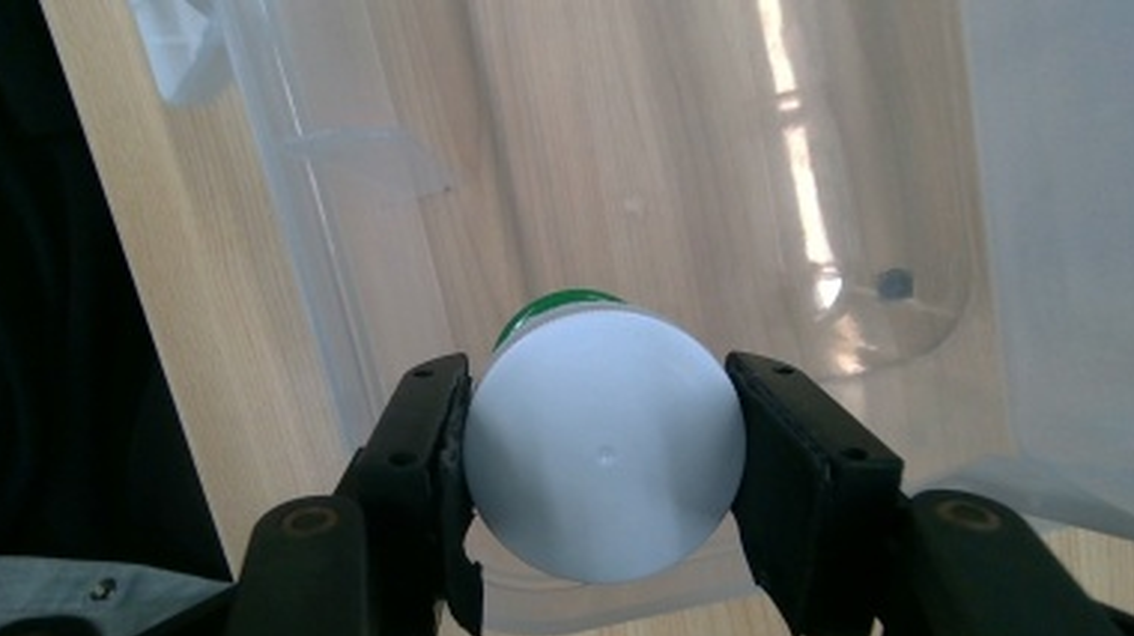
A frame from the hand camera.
width of the white-capped bottle (centimeters) = 4
